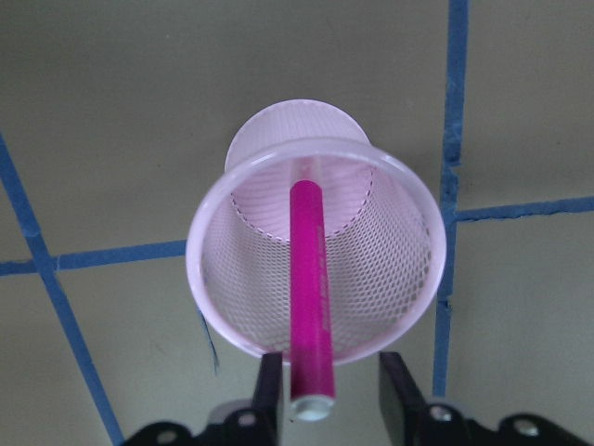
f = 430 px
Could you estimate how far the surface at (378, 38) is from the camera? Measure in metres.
0.209 m.
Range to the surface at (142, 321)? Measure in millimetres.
273 mm.
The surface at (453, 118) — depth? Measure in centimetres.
22.8 cm.
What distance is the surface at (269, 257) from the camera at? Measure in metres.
0.227 m.
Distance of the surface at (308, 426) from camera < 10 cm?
Nope.
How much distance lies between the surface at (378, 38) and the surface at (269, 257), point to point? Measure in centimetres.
12.2 cm.
